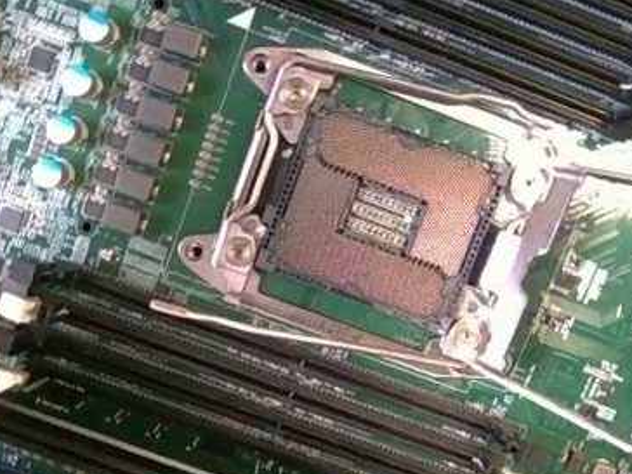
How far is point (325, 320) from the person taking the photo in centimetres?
19.9

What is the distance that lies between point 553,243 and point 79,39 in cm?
14.7

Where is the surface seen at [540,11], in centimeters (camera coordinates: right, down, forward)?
(6.2, -6.1, 19.5)

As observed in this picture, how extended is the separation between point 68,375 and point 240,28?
111 millimetres

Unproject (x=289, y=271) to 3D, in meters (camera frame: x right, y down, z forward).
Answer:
(-0.008, 0.010, 0.198)

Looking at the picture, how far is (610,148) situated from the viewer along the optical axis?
0.648 ft

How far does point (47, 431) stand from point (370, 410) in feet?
0.31

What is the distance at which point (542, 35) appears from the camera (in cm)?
19.5

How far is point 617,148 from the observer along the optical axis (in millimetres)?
198

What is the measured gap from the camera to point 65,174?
0.19m

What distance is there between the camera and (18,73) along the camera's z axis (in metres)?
0.20

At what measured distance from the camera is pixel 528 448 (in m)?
0.18

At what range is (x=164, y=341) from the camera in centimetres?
19.6

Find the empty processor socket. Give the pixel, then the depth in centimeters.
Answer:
(381,219), 19.8 centimeters

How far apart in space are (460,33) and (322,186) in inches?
2.22
